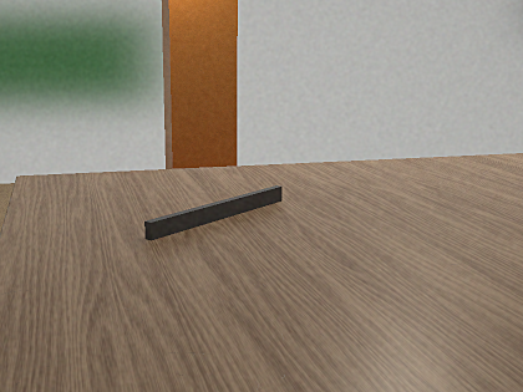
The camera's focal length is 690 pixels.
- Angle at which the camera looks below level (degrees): 13
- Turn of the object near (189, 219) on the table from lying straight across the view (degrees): 52
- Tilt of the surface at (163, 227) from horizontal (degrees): 89
